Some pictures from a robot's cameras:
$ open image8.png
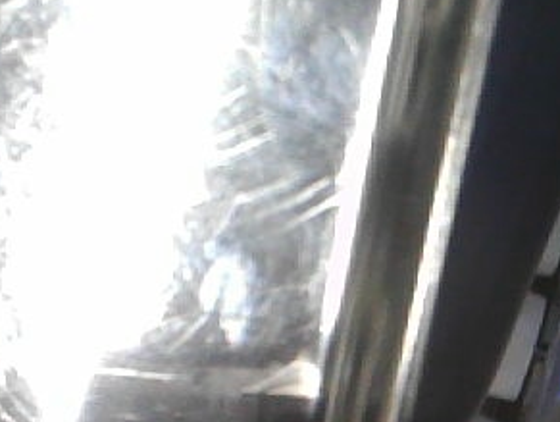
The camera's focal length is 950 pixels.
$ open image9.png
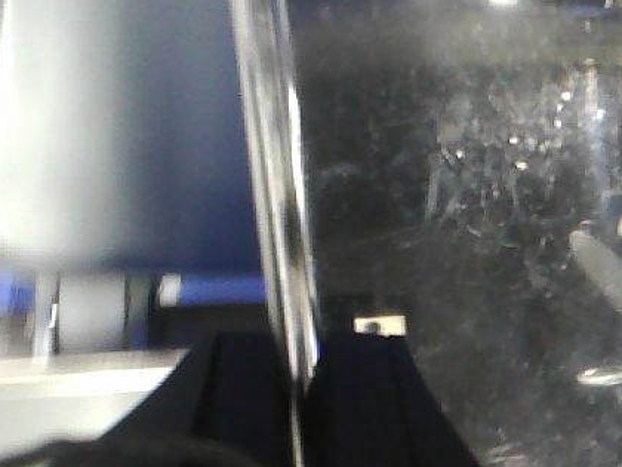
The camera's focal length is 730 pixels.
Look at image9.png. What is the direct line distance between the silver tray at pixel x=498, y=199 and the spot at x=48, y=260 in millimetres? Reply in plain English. About 161 millimetres, straight-line.
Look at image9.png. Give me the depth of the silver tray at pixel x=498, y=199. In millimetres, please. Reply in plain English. About 164 millimetres from the camera.
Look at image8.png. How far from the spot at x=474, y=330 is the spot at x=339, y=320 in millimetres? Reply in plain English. About 23 millimetres, straight-line.
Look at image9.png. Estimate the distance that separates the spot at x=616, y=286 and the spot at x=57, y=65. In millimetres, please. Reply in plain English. 202 millimetres or so.
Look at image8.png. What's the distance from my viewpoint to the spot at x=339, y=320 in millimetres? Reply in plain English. Close to 156 millimetres.
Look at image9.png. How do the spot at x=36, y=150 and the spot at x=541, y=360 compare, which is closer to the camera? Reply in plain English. It looks like the spot at x=541, y=360 is nearer.
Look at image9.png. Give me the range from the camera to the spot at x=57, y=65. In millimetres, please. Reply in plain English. 266 millimetres, roughly.
